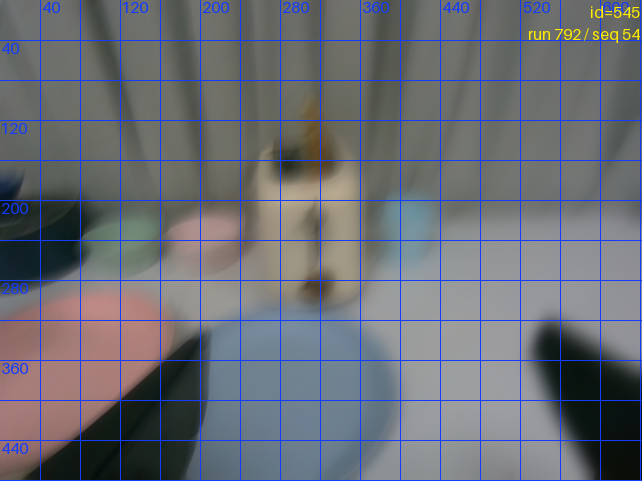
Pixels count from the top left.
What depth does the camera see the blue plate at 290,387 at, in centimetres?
Approximately 40.1 cm.
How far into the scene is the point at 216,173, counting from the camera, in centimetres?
It's roughly 63.1 cm from the lens.
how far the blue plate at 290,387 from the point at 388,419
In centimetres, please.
Somewhere around 10.6 cm.
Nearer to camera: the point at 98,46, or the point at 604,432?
Should be the point at 604,432.
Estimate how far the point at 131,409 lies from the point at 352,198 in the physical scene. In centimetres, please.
I'd say 39.0 cm.
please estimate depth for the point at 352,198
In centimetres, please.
Its depth is about 44.6 cm.
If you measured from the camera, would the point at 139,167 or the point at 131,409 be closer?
The point at 131,409 sits closer.
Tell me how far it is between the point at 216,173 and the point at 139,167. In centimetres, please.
It's about 12.1 cm.
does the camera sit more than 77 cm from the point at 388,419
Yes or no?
No.
